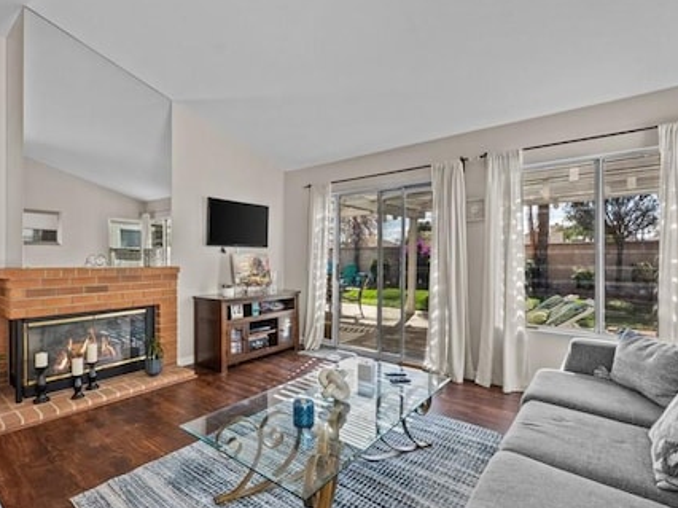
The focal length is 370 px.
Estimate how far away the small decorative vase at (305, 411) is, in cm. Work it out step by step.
Opposite edges: (304, 397), (304, 429)
Real size ≈ 16.5 cm
Size in the image = 429 - 397 = 32 px
Depth = focal length * real size / size in the image = 370 * 16.5 / 32 = 190.8 cm
